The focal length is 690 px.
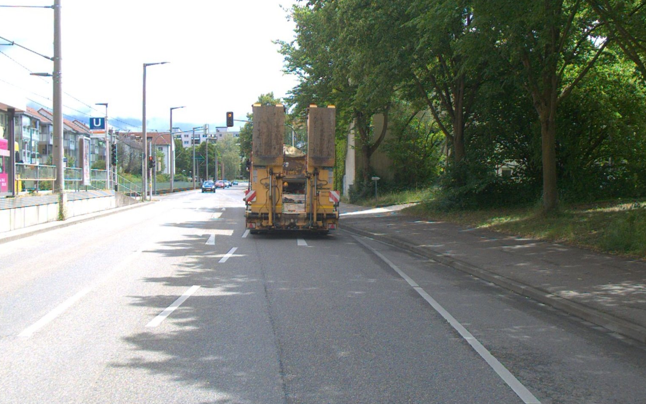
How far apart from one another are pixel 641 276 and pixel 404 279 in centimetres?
352

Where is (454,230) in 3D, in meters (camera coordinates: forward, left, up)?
(19.65, -3.72, -0.76)

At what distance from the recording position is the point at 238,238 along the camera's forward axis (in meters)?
18.9

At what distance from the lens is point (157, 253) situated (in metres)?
14.9

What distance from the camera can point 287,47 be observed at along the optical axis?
3962 centimetres

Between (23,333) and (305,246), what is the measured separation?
10.3m

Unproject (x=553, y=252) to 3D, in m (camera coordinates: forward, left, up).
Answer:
(13.79, -4.52, -0.94)

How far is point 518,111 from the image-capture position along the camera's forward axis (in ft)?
83.9

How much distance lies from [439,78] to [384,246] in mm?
13096

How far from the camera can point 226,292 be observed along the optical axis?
32.1 ft

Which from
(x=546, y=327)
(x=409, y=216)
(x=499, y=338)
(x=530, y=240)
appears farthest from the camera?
(x=409, y=216)

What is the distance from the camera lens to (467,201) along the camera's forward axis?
26070mm

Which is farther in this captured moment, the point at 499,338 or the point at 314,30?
the point at 314,30

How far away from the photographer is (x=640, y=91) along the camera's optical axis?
22338mm

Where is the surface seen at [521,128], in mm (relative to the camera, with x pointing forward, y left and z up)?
(27116, -7713, 2722)

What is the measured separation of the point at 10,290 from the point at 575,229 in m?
12.3

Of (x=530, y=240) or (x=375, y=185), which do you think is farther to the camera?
(x=375, y=185)

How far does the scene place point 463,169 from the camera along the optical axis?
26.6m

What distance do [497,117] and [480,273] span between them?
55.2ft

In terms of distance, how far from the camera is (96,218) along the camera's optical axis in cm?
2609

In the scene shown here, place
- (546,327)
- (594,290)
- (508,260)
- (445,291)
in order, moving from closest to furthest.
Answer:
(546,327), (594,290), (445,291), (508,260)

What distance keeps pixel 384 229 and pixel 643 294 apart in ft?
40.1
